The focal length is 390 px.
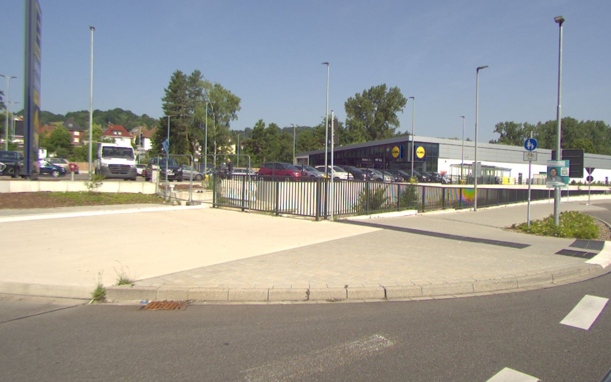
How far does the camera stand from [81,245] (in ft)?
24.4

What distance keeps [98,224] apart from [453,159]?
6100cm

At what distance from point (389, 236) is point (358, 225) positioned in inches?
74.5

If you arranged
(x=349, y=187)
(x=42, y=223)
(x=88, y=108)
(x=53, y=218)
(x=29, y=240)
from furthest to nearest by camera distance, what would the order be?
(x=349, y=187) > (x=88, y=108) > (x=53, y=218) > (x=42, y=223) > (x=29, y=240)

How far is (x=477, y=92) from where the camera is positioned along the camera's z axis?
21.9 metres

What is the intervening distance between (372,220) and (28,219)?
9808 mm

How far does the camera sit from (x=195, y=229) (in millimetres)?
9730

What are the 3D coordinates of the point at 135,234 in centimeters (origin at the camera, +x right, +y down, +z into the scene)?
(-380, 93, 882)

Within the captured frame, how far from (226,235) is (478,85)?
1886cm

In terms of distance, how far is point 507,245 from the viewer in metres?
8.38

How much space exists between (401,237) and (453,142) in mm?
58438

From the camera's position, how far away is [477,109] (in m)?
22.0

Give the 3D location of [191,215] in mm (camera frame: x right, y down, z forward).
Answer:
(-3605, 748, 12431)

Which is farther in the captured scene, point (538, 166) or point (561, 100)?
point (538, 166)

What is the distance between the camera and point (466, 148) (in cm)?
6413

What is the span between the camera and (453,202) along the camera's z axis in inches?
812

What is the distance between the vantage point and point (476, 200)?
22188 millimetres

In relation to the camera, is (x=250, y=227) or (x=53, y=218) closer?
(x=250, y=227)

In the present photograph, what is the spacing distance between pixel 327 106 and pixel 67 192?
16.3 m

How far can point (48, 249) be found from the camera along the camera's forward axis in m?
7.10

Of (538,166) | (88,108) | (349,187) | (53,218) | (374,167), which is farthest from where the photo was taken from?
(538,166)

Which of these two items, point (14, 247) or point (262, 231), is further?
point (262, 231)

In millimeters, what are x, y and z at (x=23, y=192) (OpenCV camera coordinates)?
(-11624, 43, 16242)
